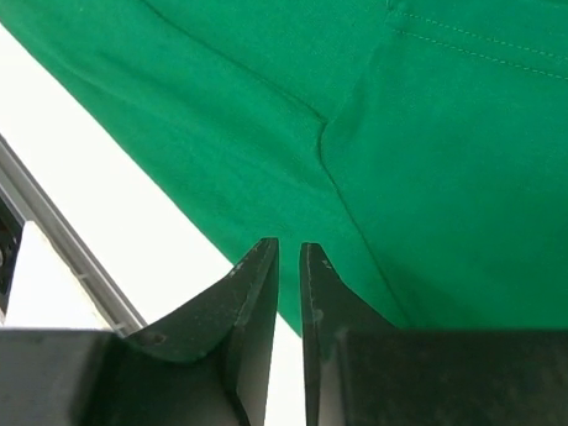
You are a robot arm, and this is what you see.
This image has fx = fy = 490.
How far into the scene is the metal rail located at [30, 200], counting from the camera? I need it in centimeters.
About 40.6 cm
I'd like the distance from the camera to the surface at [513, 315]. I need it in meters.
About 0.172 m
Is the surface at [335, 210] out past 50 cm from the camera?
No
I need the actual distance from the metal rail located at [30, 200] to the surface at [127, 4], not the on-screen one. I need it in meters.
About 0.205 m
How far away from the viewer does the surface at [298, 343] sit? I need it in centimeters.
About 24.1 cm
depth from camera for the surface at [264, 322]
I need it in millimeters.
About 122 mm
